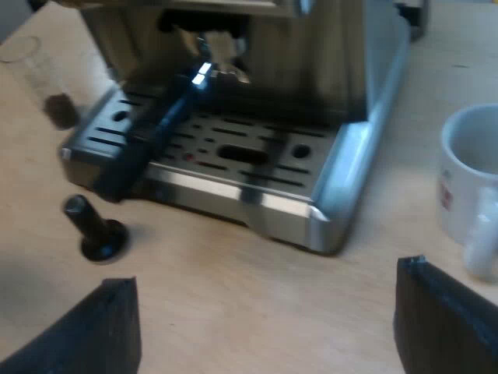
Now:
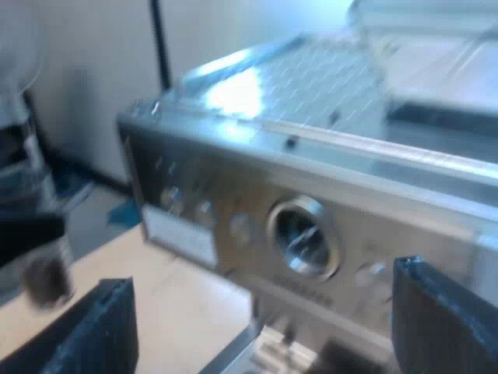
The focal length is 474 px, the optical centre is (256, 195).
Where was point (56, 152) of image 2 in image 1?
out of view
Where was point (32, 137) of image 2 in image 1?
out of view
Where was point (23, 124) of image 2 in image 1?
out of view
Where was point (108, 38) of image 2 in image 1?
out of view
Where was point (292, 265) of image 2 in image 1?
out of view
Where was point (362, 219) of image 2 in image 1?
out of view
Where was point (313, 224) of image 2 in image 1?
out of view
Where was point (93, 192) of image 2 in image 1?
out of view
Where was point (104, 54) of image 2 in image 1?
out of view
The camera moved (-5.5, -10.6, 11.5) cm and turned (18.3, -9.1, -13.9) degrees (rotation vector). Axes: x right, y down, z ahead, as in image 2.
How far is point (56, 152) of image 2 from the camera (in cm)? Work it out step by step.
Match in image 1: out of view, so can't triangulate
Estimated depth ≈ 285.5 cm
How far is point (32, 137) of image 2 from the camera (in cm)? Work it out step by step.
Match in image 1: out of view, so can't triangulate
Estimated depth ≈ 232.8 cm
